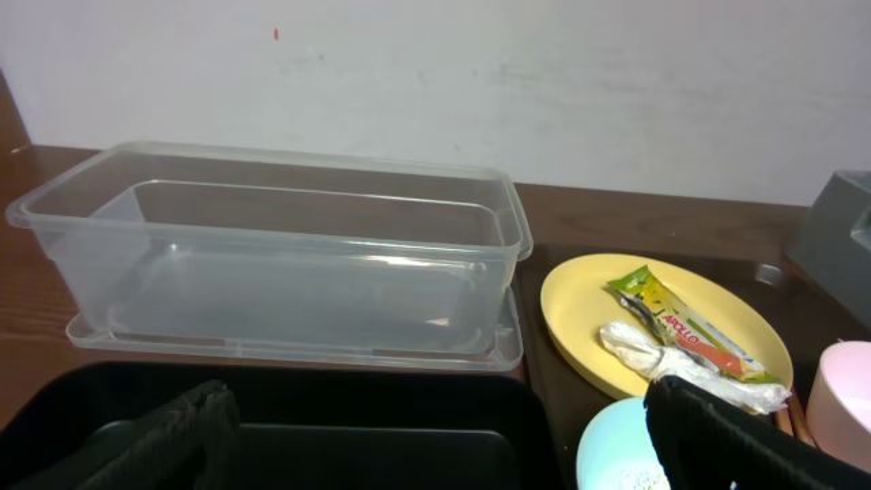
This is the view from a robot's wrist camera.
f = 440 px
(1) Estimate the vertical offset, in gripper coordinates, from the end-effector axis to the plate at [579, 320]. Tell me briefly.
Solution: The gripper should go 5.6 inches down.
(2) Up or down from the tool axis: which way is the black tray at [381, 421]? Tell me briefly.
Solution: Shift down.
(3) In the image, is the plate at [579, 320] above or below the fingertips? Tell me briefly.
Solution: The plate at [579, 320] appears above the fingertips in the image.
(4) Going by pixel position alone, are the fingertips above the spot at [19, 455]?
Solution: Yes.
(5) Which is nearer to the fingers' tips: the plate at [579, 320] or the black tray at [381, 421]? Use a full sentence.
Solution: Given the plate at [579, 320] and the black tray at [381, 421], the closer one to the gripper is the black tray.
